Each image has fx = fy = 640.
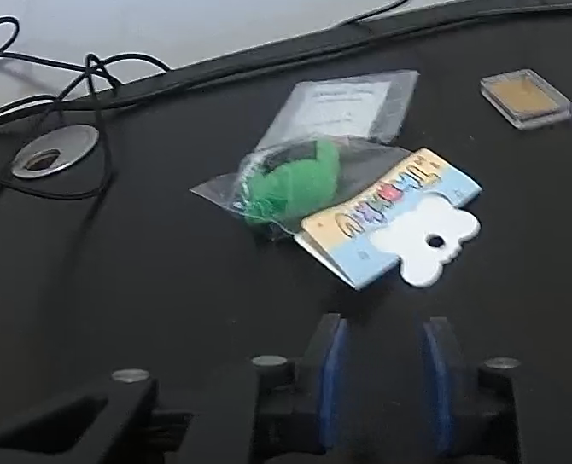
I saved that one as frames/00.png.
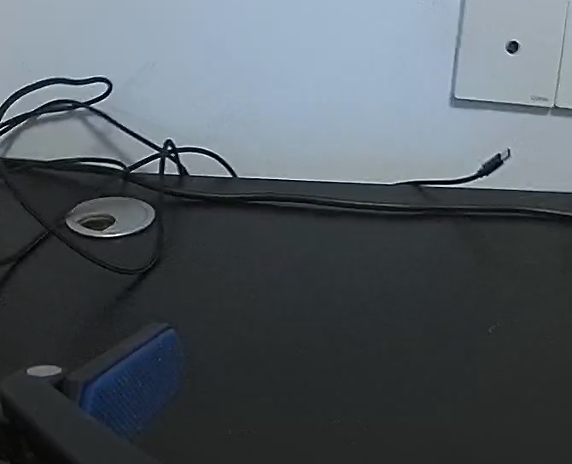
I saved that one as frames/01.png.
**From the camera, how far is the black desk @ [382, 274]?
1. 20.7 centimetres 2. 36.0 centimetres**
2.

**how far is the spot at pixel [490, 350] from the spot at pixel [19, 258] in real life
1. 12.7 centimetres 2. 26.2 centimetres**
2.

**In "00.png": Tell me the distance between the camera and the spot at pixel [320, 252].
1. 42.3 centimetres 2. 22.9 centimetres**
2.

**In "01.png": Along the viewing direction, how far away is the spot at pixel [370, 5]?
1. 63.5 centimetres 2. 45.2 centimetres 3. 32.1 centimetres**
2.

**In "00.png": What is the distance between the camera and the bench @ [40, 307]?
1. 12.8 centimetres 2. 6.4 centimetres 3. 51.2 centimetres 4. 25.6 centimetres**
4.

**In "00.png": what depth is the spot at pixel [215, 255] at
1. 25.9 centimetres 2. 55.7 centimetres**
1.

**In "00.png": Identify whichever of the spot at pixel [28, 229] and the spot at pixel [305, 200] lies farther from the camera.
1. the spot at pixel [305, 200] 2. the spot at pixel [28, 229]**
2.

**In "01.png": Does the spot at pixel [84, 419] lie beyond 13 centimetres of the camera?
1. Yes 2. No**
2.

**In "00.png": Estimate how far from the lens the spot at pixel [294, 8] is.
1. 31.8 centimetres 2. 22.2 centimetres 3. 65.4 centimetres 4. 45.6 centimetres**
4.

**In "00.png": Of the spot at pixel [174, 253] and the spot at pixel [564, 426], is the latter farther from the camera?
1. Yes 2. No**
2.

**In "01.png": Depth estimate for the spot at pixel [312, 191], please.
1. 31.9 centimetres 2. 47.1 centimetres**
2.

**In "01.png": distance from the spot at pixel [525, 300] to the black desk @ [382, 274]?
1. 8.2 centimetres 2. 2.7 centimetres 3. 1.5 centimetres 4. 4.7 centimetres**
1.

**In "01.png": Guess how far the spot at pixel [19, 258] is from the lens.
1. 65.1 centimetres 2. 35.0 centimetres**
2.

